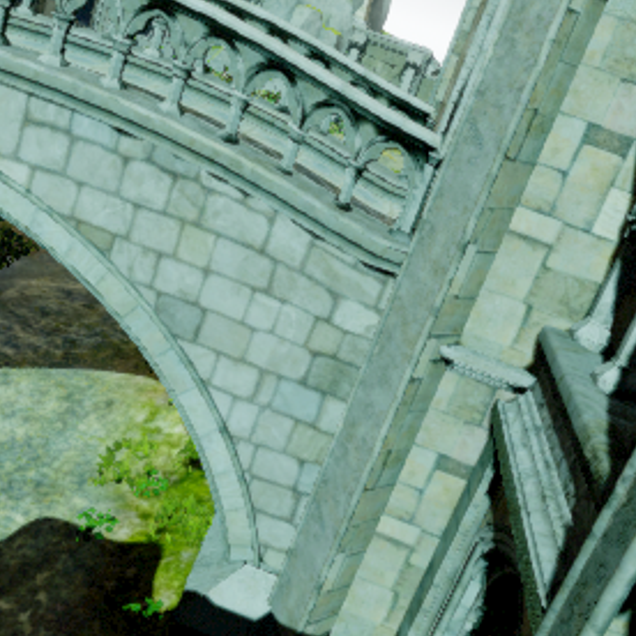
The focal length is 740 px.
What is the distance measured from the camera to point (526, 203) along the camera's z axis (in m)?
6.88

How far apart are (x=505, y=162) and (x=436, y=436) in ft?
9.83

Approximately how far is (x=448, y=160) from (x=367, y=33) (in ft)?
125

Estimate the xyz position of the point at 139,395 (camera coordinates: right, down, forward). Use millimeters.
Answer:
(-3419, 1409, 14298)

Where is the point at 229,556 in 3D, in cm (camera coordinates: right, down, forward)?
(-106, 275, 909)

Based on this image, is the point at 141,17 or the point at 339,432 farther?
the point at 339,432

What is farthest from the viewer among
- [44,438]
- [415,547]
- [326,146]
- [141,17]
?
[44,438]

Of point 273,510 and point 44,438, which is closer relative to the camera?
point 273,510

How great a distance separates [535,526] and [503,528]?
1.23 metres

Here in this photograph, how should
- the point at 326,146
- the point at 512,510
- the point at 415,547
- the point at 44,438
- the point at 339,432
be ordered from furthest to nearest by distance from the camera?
the point at 44,438 > the point at 326,146 > the point at 415,547 > the point at 339,432 > the point at 512,510

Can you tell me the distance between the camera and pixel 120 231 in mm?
7802

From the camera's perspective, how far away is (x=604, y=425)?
18.1 ft

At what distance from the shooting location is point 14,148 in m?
7.60

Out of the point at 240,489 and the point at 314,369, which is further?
the point at 240,489

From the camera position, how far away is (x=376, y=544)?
8483 mm

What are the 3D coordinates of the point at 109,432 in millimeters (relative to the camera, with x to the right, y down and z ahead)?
(-3700, 1953, 13332)

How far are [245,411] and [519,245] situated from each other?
350cm

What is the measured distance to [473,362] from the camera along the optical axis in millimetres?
7362

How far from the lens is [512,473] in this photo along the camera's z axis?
254 inches

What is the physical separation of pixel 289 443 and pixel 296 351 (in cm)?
112

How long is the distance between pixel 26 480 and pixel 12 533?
4.01ft

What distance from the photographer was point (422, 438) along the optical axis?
26.0 ft

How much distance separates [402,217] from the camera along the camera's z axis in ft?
24.8
